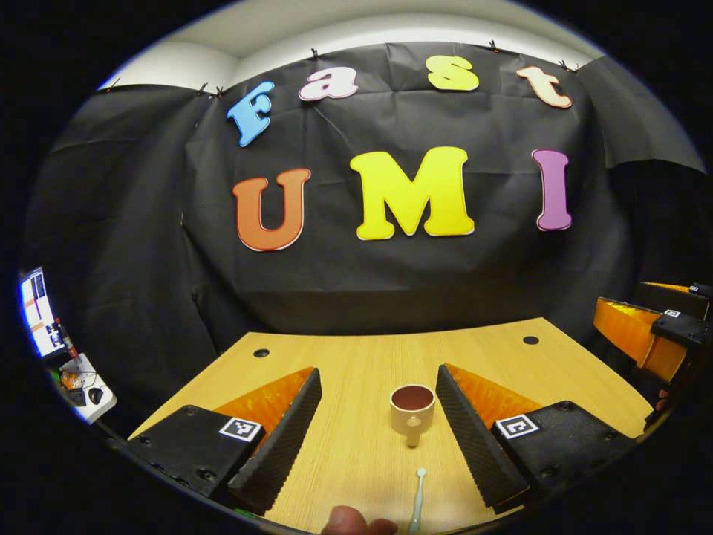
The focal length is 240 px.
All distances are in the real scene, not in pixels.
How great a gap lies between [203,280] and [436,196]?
87.5 centimetres

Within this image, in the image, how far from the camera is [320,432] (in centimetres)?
34.0

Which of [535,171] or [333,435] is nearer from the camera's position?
[333,435]

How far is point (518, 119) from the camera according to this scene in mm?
524

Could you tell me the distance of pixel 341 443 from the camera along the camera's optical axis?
1.008ft

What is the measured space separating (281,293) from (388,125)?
72.3cm

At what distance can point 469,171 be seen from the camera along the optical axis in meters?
0.600

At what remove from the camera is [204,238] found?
0.737 m

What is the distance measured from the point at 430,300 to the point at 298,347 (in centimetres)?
44.2

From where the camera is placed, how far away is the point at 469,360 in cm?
52.8

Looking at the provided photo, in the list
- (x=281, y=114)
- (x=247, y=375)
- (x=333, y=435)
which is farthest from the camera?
(x=281, y=114)

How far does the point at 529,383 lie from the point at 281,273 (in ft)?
2.613

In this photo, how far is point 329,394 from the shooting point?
459 mm

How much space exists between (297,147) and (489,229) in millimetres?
717

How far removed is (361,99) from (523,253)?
82.6 centimetres

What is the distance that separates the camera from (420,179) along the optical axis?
63.9 cm

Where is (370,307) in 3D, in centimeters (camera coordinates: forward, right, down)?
(73.5, 4.2, 14.4)

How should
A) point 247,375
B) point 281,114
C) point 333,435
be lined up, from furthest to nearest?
point 281,114, point 247,375, point 333,435

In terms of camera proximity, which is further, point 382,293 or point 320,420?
point 382,293

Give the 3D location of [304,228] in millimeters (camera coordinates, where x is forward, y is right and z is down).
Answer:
(739, -166, -141)

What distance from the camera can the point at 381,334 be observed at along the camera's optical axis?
2.485ft

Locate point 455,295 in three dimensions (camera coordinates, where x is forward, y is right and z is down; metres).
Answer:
(0.679, 0.303, 0.097)
